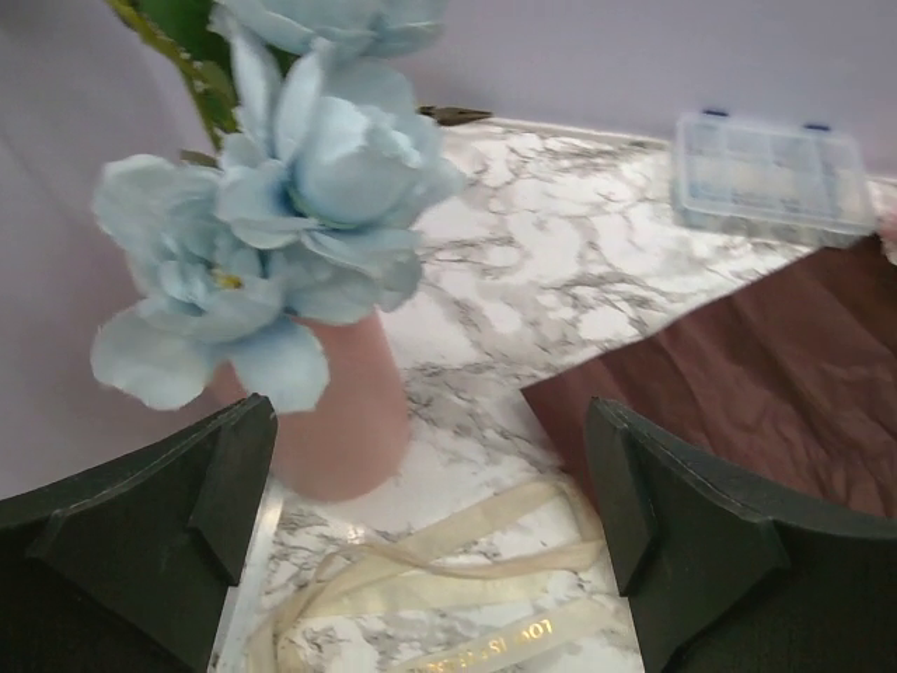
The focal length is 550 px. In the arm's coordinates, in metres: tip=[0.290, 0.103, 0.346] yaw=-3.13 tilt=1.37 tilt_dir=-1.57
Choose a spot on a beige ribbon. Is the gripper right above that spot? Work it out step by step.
Beige ribbon: at (374, 585)
Spot straight below the gripper: (424, 564)
Gap right in the picture ≈ -0.038 m
Gap up in the picture ≈ -0.016 m
Picture right, in the arm's axes = (cos(yaw), sin(yaw)) = (cos(-3.13), sin(-3.13)) = (-1.000, -0.012)
Picture up, in the arm's axes = (-sin(yaw), cos(yaw)) = (0.012, -1.000)
Move = gap right * picture right + gap up * picture up = -0.038 * (-1.000, -0.012) + (-0.016) * (0.012, -1.000) = (0.038, 0.016) m
New position = tip + move = (0.290, 0.103) + (0.038, 0.016) = (0.328, 0.119) m
Distance to move = sqrt(0.038^2 + 0.016^2) = 0.041 m
Lined up (within 0.02 m)? 0.041 >= 0.02, so no
